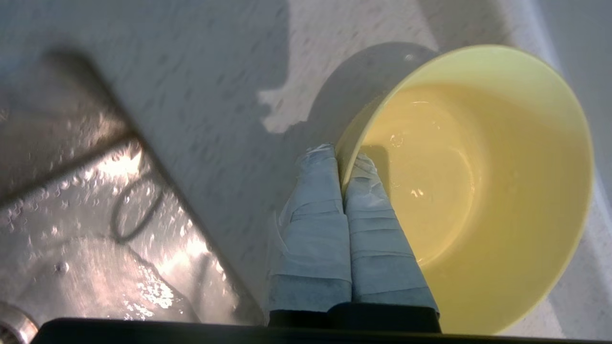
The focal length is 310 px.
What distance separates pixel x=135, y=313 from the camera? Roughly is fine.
13 in.

